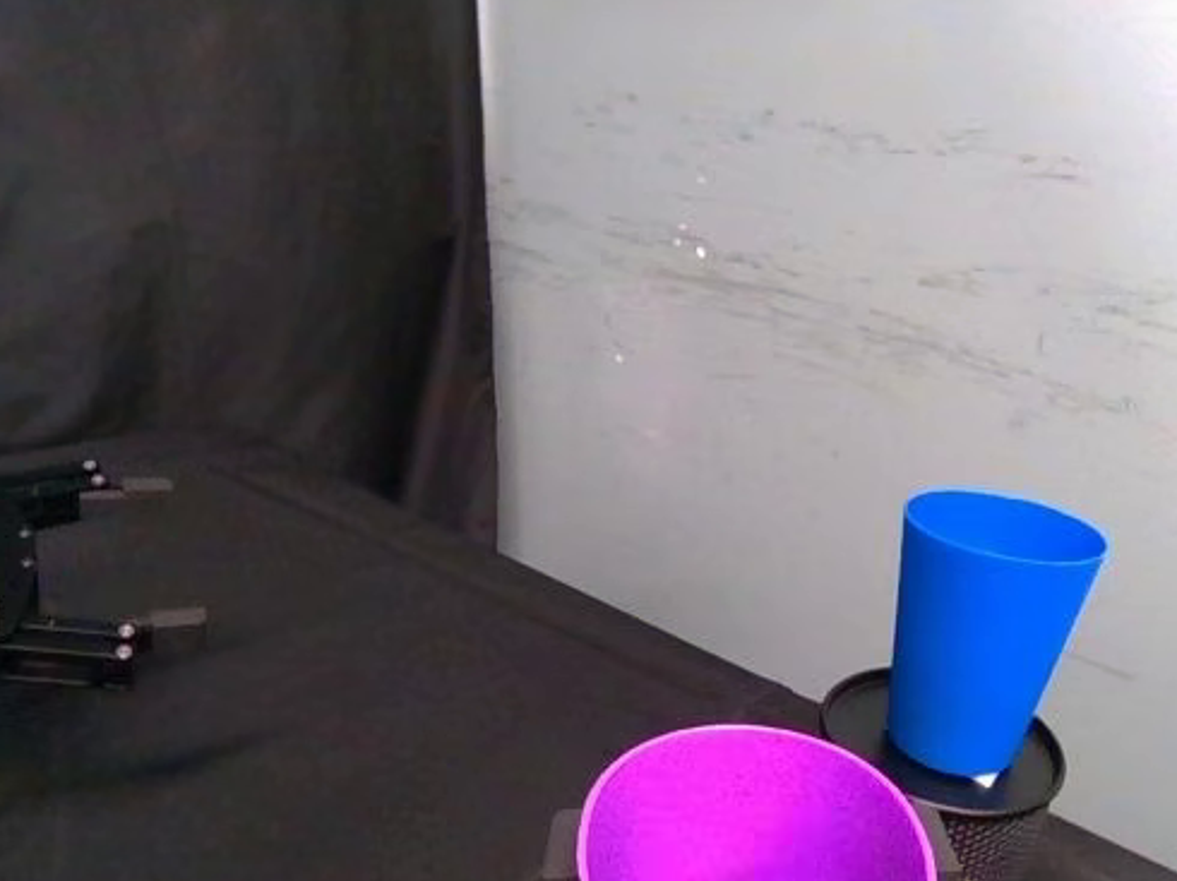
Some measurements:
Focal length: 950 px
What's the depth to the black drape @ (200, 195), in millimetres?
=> About 748 millimetres
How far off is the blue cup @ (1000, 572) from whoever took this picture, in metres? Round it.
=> About 0.27 metres
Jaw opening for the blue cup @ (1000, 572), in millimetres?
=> About 51 millimetres
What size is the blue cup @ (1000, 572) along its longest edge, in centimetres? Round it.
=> About 10 centimetres
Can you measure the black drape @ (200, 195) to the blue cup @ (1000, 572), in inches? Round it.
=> About 29 inches
